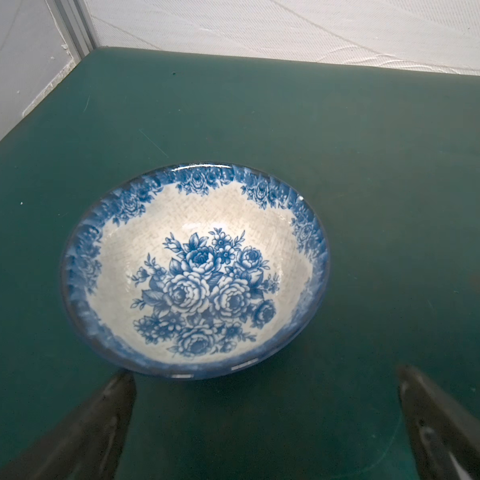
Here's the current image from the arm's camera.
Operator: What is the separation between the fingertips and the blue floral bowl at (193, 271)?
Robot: around 92 mm
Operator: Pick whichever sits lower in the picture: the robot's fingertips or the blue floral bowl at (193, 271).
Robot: the robot's fingertips
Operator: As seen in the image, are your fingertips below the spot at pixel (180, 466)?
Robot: no
